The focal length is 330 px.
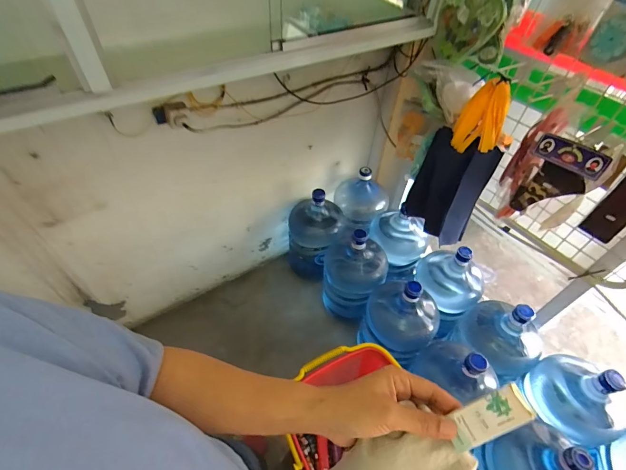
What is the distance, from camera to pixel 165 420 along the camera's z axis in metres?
0.25

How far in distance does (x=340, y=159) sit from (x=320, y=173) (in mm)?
124

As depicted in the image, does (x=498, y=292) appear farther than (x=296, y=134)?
Yes

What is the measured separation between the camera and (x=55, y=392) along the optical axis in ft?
0.64

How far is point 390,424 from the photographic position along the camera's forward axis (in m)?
0.29

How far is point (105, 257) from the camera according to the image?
119.6 cm

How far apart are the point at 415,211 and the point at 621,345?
1301mm

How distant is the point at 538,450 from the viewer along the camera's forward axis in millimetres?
906

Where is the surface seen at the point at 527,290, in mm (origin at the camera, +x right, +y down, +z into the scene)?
(1212, 313, 1849)

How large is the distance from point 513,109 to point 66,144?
4.236 ft

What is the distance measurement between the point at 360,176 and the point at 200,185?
0.77 m

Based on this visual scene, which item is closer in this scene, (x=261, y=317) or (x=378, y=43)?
(x=378, y=43)

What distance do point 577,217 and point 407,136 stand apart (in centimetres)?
62.6

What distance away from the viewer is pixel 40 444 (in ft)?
0.57

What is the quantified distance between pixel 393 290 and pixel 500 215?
48.1 cm

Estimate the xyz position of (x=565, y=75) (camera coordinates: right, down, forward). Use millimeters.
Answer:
(658, -415, 854)

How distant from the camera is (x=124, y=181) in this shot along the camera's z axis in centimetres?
103.3

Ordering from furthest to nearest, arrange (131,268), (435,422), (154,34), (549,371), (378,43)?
(131,268) > (549,371) > (378,43) > (154,34) > (435,422)

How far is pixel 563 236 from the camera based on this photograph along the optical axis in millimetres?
1063

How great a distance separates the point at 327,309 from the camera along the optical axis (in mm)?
1607

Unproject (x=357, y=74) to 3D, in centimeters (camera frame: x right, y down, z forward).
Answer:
(17.9, -65.0, 133.1)

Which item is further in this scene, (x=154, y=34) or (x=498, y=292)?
(x=498, y=292)

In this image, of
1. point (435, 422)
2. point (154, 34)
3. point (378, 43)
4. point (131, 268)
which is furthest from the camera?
point (131, 268)
